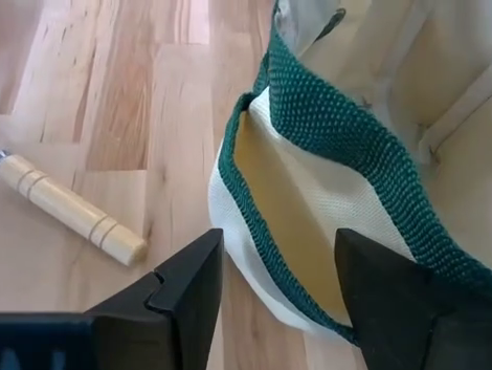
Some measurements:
With respect to the fingers, the wooden-handled rake at pixel 30,189 is located on the left.
Counting only the direction the gripper points, the wooden-handled rake at pixel 30,189 is ahead of the jaw tips by 8.0cm.
